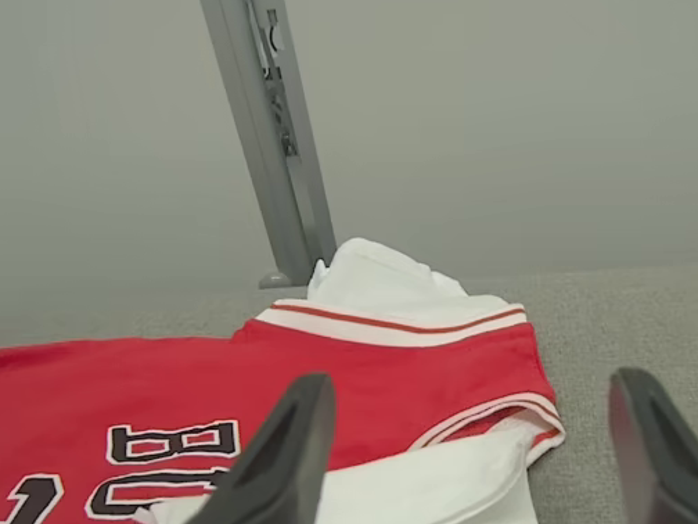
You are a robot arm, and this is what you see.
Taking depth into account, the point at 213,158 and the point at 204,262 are 12.4 centimeters apart.
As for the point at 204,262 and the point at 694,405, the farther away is the point at 204,262.
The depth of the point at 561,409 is 28.9 centimeters.
